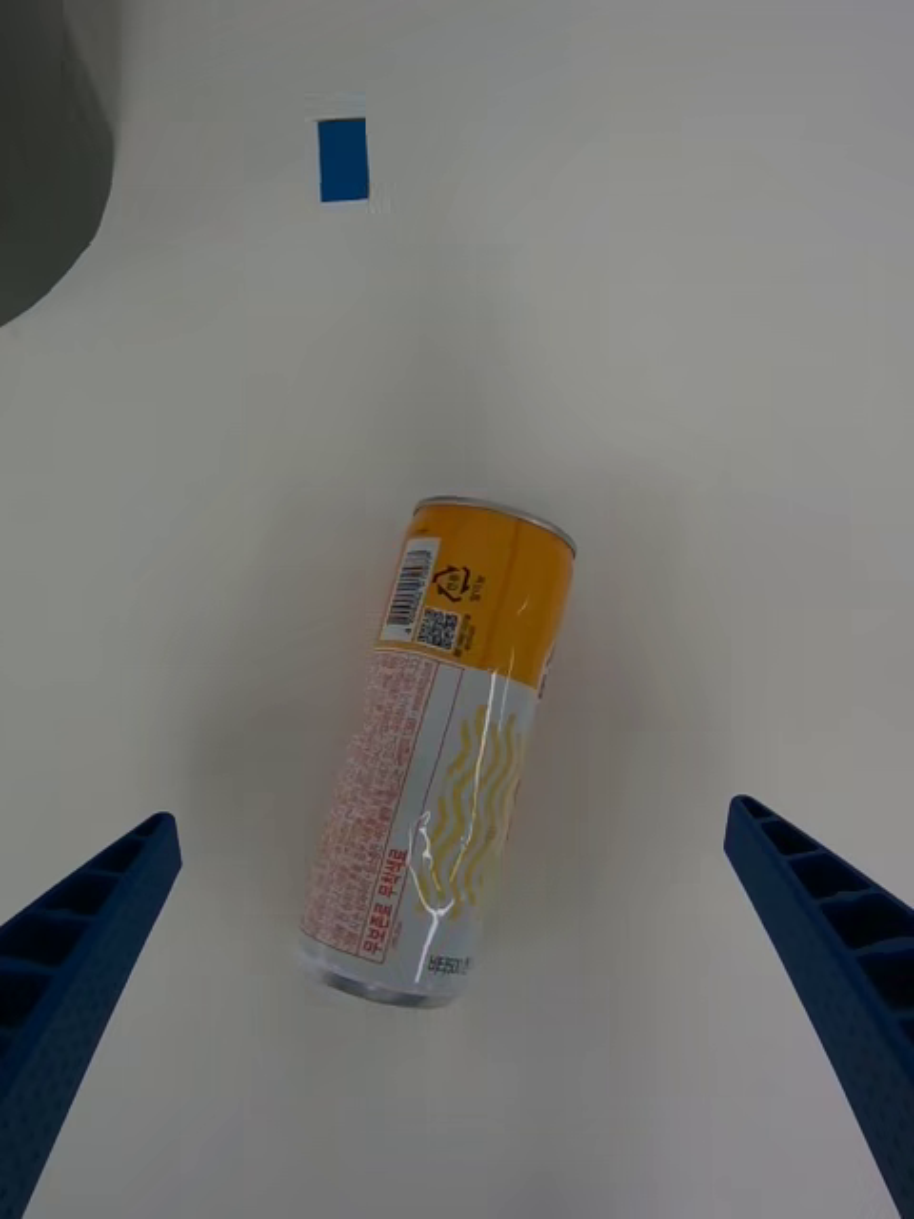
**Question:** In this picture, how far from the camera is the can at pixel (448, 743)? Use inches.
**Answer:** 7.7 inches

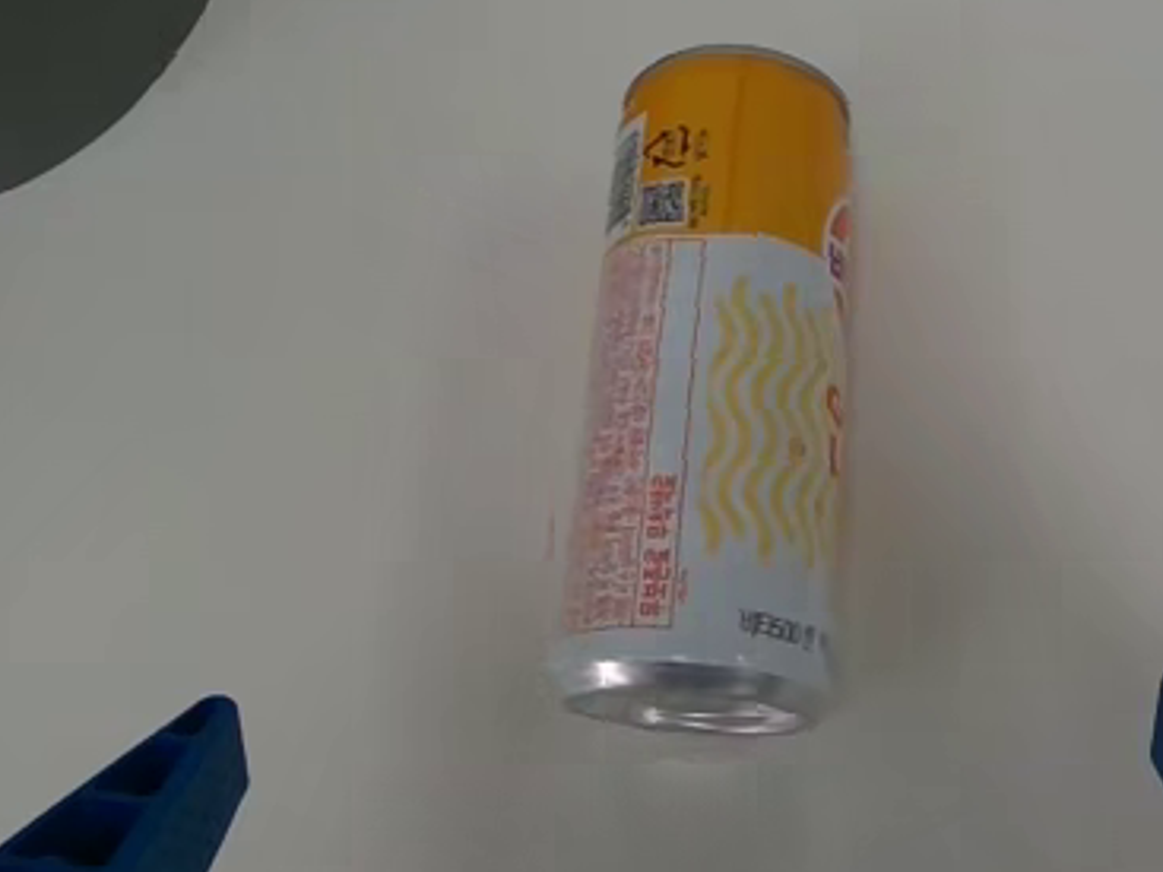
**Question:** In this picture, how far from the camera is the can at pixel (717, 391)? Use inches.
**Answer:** 9.0 inches

